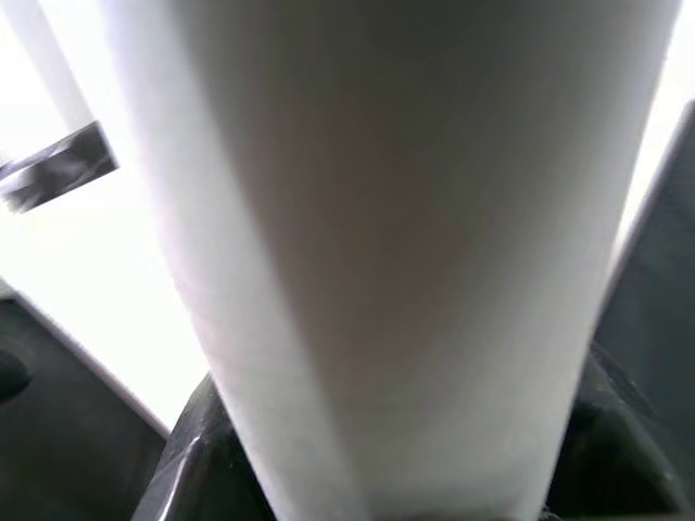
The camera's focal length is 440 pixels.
Say how far the surface at [446, 334] is from the point near [401, 250]. Tell me briefly.
Around 1.2 centimeters.

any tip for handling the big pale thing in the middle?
Grip gently, move slowly

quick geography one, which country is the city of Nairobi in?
Nairobi is in Kenya.

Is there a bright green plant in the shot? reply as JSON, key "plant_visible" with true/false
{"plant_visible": false}

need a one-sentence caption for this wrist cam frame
A blurry close-up of a pale, smooth object filling the middle of the view, with dark parts at the lower edges and bright light behind.

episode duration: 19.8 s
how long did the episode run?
The episode ran for 19.8 s.

